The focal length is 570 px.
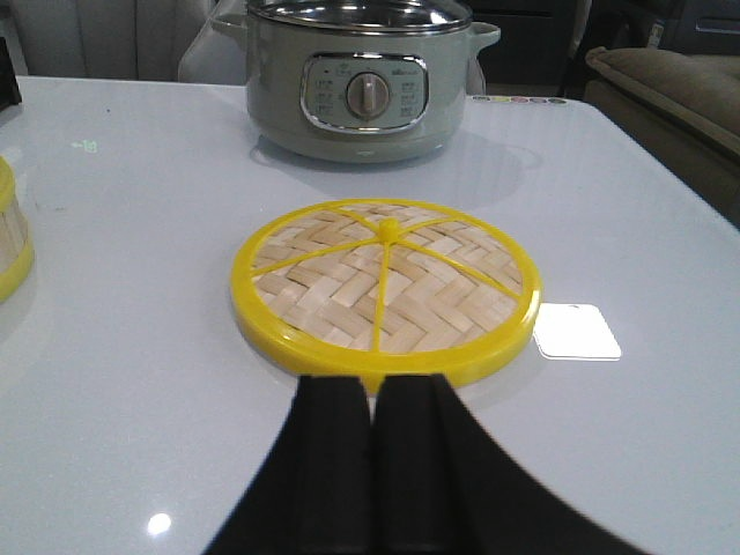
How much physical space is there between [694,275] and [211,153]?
0.47m

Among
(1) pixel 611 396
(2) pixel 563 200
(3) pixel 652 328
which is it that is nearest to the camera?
(1) pixel 611 396

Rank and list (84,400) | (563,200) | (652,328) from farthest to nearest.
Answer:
(563,200) > (652,328) > (84,400)

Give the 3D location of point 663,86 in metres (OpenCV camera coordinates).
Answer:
(0.674, -0.404, 1.306)

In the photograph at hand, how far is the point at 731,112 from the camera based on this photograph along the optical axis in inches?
43.31

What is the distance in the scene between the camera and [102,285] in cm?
40.6

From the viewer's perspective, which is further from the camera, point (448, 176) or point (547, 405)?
point (448, 176)

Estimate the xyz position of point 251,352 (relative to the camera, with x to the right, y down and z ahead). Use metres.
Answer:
(-0.071, 0.055, 0.355)

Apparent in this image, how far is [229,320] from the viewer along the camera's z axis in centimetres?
38.0

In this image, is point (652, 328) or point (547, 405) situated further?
point (652, 328)

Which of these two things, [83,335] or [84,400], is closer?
[84,400]

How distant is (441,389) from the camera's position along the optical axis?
107 millimetres

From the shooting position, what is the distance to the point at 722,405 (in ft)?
1.11

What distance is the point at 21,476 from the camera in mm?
273

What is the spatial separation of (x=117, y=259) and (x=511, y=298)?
29.1 centimetres

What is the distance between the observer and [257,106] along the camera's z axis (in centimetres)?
59.5

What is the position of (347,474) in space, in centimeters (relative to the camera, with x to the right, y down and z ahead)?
(-0.3, 3.0, 8.2)

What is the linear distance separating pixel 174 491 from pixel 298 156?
41.7 cm

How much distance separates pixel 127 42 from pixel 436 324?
1346 mm

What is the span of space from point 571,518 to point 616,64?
65.05 inches

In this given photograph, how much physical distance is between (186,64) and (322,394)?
879 millimetres

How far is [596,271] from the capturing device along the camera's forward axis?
1.496 feet

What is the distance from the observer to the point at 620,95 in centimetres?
146.6
